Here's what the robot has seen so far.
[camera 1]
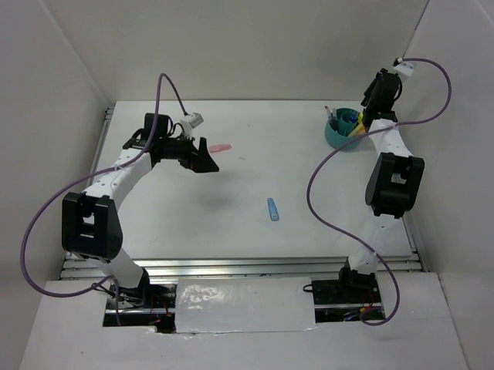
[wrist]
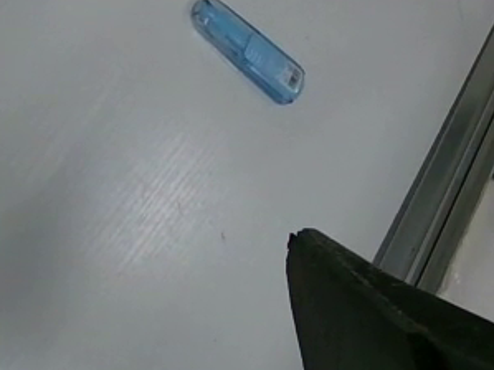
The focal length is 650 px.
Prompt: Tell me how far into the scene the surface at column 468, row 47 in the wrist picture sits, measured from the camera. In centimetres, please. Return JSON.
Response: {"result_cm": 54.7}

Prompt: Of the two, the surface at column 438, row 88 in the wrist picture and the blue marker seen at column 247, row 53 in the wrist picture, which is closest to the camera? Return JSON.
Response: {"result": "blue marker seen at column 247, row 53 in the wrist picture"}

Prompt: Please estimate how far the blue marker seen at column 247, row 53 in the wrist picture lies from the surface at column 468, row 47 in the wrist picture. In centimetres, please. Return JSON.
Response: {"result_cm": 24.1}

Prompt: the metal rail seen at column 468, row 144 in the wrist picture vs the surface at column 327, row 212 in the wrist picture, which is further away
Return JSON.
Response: {"result": "metal rail seen at column 468, row 144 in the wrist picture"}

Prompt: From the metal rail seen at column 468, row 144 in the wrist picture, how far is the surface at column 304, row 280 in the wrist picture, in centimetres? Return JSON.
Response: {"result_cm": 44.6}

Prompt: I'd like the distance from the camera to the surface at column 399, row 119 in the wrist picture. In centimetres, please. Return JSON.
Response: {"result_cm": 48.7}

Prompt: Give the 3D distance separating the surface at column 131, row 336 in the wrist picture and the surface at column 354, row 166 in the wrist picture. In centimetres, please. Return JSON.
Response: {"result_cm": 19.8}

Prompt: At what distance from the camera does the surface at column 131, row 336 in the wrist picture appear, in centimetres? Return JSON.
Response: {"result_cm": 33.7}

